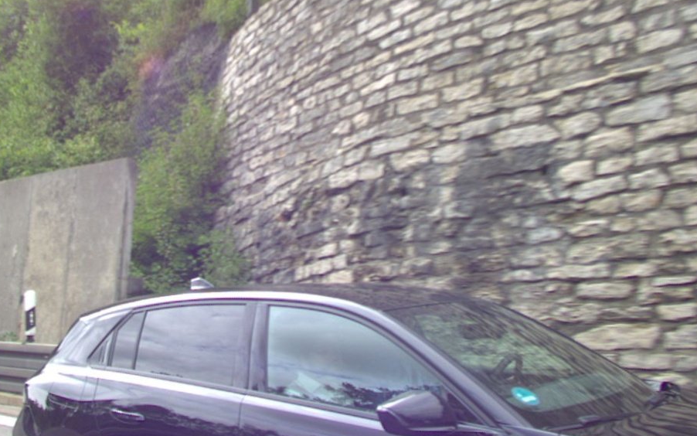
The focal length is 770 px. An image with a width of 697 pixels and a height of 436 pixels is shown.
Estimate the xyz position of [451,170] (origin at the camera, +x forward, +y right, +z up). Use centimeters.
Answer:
(720, 89, 40)

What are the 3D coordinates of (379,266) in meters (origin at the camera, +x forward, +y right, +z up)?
(7.32, 0.27, -0.44)

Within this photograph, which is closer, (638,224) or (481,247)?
(638,224)

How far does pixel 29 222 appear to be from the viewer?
10.2m

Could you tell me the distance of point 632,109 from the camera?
257 inches

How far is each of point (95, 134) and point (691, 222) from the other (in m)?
11.4

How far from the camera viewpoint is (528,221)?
6.69 meters

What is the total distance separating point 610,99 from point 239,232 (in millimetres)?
4802

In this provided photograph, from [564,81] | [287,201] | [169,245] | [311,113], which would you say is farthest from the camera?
[169,245]

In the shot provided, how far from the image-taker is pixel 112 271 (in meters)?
9.12

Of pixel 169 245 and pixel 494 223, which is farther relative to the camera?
pixel 169 245

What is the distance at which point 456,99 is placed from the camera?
8.23 metres

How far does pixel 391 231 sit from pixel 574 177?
5.40 feet

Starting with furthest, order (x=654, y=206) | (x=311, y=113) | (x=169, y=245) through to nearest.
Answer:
(x=169, y=245)
(x=311, y=113)
(x=654, y=206)

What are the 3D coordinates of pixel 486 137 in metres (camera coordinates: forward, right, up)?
(7.08, 1.16, 0.67)

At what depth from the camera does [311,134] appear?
9.39m

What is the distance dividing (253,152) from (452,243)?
410 centimetres

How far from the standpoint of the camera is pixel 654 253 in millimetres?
6149

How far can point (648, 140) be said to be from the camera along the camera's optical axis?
6.40m

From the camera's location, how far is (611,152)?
650 cm

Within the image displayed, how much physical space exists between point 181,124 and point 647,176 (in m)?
6.94

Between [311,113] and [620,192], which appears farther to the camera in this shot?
[311,113]

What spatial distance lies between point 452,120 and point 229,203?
4144 mm
